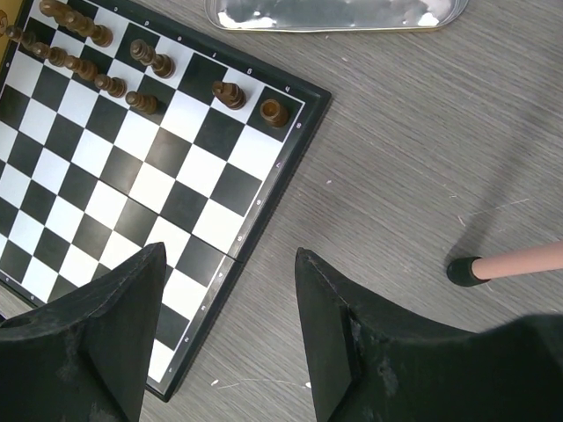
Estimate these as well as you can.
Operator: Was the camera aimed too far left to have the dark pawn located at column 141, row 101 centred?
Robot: no
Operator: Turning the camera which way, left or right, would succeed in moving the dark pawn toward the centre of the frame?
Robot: left
